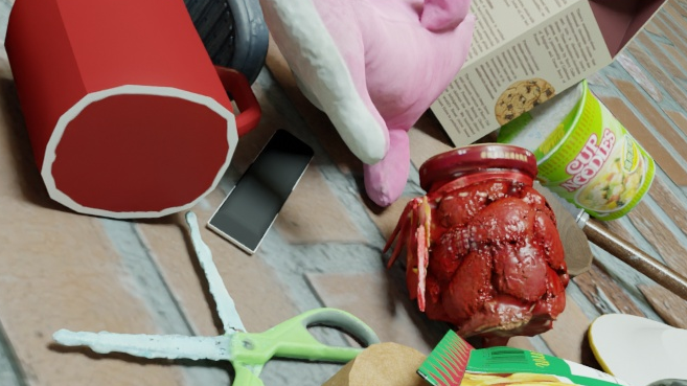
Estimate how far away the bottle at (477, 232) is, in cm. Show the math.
Edges: (488, 143), (487, 346)
Actual size ~ 11.6 cm
Size in pixels = sqrt((488 - 487)**2 + (346 - 143)**2) = 203 px
Focal length ~ 960 px
Depth = focal length * actual size / size in pixels = 960 * 11.6 / 203 = 54.9 cm
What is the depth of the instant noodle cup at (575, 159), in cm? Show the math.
Edges: (534, 107), (627, 214)
Actual size ~ 11.7 cm
Size in pixels = sqrt((627 - 534)**2 + (214 - 107)**2) = 142 px
Depth = focal length * actual size / size in pixels = 960 * 11.7 / 142 = 79.1 cm
